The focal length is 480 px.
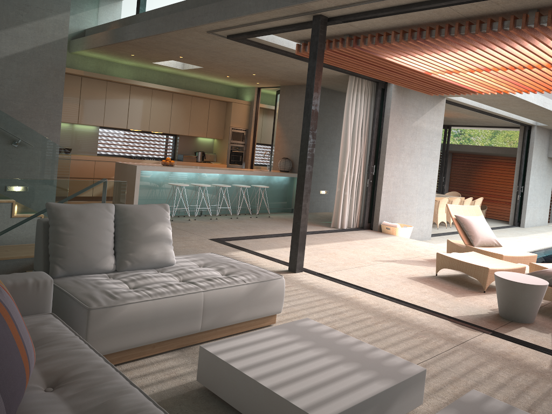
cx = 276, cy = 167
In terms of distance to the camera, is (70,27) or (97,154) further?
(97,154)

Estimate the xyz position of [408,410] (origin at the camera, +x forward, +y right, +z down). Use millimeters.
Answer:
(2546, 707, 1301)

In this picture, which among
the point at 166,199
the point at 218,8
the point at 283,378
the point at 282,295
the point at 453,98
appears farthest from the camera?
the point at 453,98

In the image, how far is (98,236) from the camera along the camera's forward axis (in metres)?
3.35

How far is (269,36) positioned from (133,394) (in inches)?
231

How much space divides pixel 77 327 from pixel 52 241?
703mm

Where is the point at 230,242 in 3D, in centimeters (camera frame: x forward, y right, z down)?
(693, -65, 110)

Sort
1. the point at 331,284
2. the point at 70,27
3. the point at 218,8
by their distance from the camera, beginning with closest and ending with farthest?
the point at 331,284 → the point at 218,8 → the point at 70,27

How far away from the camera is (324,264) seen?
6.10 metres

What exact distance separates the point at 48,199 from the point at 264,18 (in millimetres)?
3299

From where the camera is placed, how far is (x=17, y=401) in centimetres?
152

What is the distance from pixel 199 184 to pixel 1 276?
6385 millimetres

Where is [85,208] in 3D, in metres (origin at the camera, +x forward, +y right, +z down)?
(3.35, -1.33, 0.29)

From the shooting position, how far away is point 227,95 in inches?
494

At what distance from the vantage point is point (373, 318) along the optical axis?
415 centimetres

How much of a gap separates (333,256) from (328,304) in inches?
87.7

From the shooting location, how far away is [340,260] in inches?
254

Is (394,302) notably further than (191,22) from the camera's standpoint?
No

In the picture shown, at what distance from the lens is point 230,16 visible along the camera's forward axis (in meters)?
5.90

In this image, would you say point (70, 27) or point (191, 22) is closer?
point (191, 22)

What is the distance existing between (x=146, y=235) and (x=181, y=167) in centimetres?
515

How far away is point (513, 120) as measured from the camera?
14.2m

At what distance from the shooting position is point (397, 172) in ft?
31.7
